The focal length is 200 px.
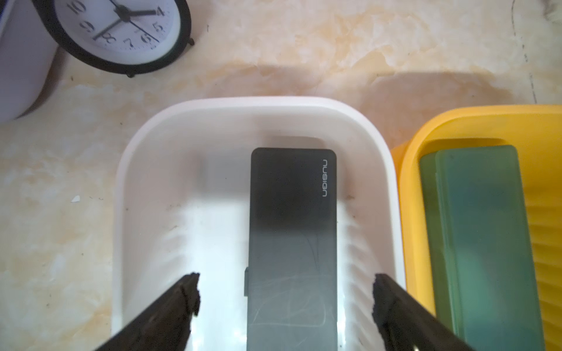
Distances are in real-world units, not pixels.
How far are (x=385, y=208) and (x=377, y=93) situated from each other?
121 millimetres

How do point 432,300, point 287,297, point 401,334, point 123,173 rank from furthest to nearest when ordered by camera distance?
point 432,300 > point 287,297 > point 123,173 > point 401,334

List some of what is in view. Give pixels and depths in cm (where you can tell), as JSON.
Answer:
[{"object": "yellow bin", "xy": [407, 182], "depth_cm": 11.9}, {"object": "white bin", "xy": [243, 103]}, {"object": "clock", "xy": [121, 29], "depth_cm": 14.4}]

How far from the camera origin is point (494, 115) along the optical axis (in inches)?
5.05

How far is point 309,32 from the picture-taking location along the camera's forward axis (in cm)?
19.4

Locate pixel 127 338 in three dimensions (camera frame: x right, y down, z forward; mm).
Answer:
(-48, 47, 60)

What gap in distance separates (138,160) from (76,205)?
0.371 ft

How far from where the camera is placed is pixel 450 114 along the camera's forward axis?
0.125 metres

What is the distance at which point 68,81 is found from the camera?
0.177 m

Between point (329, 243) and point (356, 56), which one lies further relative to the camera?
point (356, 56)

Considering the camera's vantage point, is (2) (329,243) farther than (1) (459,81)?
No

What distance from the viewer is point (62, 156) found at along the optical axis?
172 millimetres

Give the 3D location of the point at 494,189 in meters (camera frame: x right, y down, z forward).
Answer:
(0.171, 0.012, 0.160)

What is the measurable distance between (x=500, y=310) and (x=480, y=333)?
0.024 m

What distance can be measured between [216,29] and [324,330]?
25.9 cm

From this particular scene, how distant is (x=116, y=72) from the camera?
160 mm

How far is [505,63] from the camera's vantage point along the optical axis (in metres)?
0.204

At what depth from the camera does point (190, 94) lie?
0.183 meters
